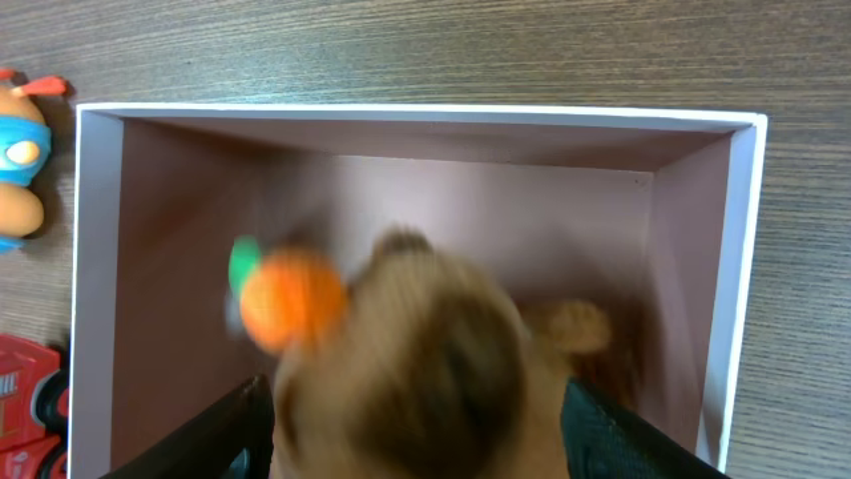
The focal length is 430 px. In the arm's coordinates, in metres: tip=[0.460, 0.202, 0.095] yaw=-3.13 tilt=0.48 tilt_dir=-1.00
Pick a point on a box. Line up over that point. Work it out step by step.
Box: pixel (595, 200)
Spot straight below the gripper: (484, 310)
Gap right in the picture ~ 0.047 m
Gap up in the picture ~ 0.049 m
Picture right, in the arm's axes = (cos(yaw), sin(yaw)) = (cos(-3.13), sin(-3.13)) = (-1.000, -0.012)
Picture up, in the arm's axes = (-sin(yaw), cos(yaw)) = (0.012, -1.000)
Move = gap right * picture right + gap up * picture up = 0.047 * (-1.000, -0.012) + 0.049 * (0.012, -1.000) = (-0.046, -0.050) m
Target = tip + move = (0.460, 0.202) + (-0.046, -0.050) = (0.414, 0.152) m
Length of the move = sqrt((-0.046)**2 + (-0.050)**2) = 0.068 m
Lined up before moving (within 0.02 m)? 0.068 >= 0.02, so no
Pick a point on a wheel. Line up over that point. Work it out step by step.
Wheel: pixel (51, 403)
Spot straight below the gripper: (484, 310)
Gap right in the picture ~ -0.238 m
Gap up in the picture ~ -0.062 m
Picture right, in the arm's axes = (cos(yaw), sin(yaw)) = (cos(-3.13), sin(-3.13)) = (-1.000, -0.012)
Picture up, in the arm's axes = (-sin(yaw), cos(yaw)) = (0.012, -1.000)
Move = gap right * picture right + gap up * picture up = -0.238 * (-1.000, -0.012) + (-0.062) * (0.012, -1.000) = (0.237, 0.065) m
Target = tip + move = (0.460, 0.202) + (0.237, 0.065) = (0.697, 0.267) m
Length of the move = sqrt(0.237**2 + 0.065**2) = 0.246 m
Lined up before moving (within 0.02 m)? 0.246 >= 0.02, so no
